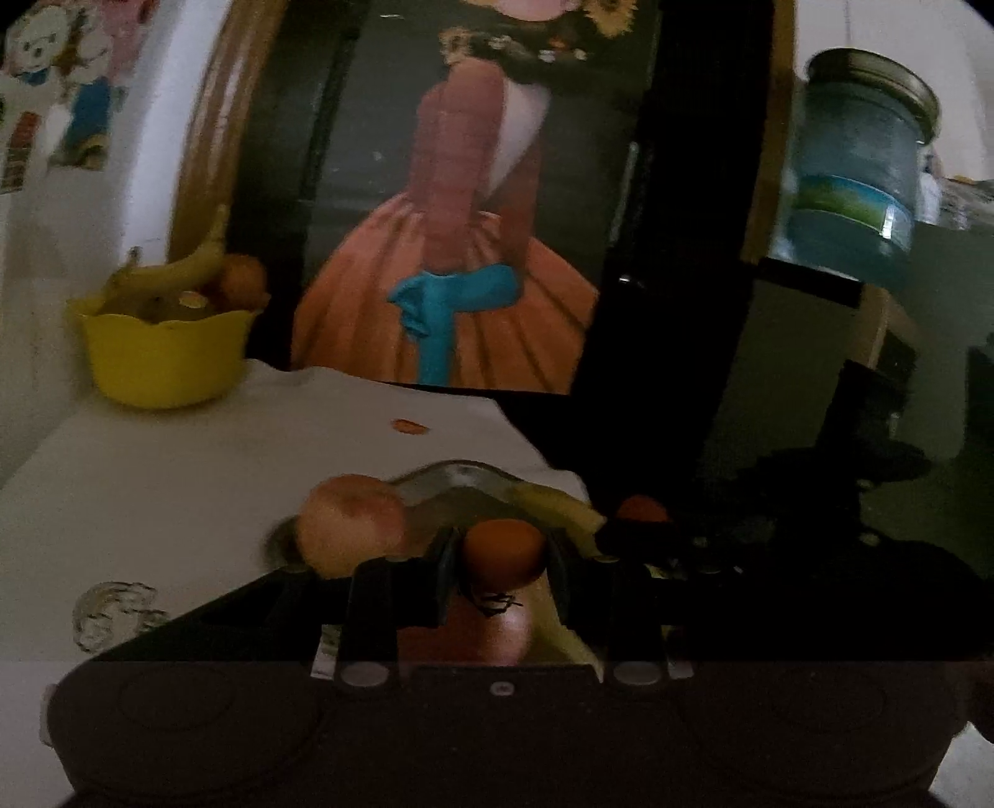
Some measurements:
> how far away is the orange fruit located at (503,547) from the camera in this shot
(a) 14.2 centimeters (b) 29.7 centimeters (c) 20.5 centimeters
a
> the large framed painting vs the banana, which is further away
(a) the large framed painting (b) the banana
a
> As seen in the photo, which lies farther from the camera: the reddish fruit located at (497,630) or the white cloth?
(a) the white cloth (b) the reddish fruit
a
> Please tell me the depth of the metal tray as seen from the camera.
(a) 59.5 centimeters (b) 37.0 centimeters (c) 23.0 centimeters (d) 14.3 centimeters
b
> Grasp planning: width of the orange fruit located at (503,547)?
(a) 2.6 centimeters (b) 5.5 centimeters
a
